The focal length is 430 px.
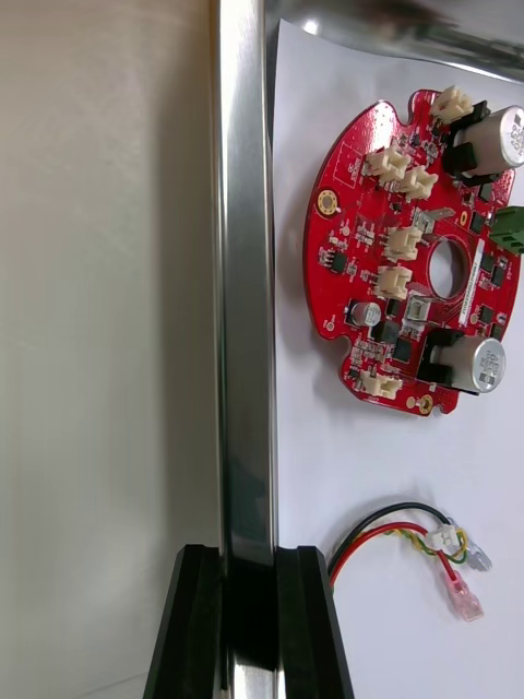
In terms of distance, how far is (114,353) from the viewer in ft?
0.40

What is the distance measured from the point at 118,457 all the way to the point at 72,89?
0.10 meters

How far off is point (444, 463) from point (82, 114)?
6.85 inches

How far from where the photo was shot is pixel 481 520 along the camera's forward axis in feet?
0.59

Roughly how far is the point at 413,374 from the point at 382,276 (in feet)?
0.12

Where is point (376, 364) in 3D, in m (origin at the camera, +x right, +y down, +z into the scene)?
(0.042, 0.005, 0.147)

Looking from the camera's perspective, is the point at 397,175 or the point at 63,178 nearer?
the point at 63,178

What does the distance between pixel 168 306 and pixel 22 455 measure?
0.06 m

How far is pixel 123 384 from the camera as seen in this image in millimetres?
122

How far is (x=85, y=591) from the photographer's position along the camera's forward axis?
0.12 metres

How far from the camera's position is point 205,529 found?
0.13 meters

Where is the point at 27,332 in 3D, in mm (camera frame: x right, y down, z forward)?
(-59, -4, 112)

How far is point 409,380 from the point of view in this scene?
0.15m

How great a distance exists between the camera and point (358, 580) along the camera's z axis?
0.16 metres

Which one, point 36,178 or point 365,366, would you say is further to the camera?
point 365,366

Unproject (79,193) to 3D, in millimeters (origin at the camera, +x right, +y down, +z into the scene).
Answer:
(-46, -41, 114)

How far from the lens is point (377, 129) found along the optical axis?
14.1 cm

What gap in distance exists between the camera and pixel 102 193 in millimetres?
116

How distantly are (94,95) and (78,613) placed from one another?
14.3 cm

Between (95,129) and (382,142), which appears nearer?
(95,129)
